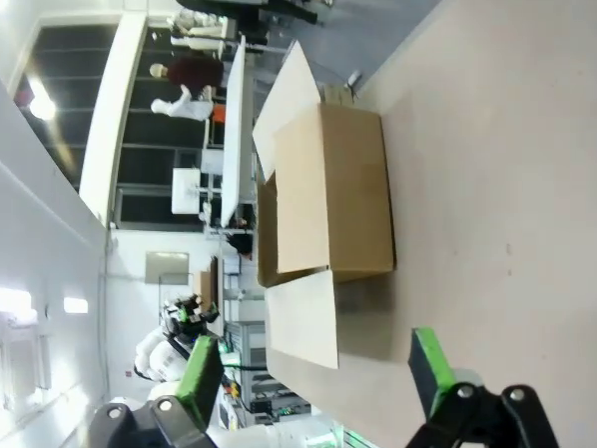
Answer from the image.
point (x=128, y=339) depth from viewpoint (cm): 516
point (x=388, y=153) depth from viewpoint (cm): 52
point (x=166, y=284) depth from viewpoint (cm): 553
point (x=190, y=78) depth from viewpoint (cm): 401
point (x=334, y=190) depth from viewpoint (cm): 48
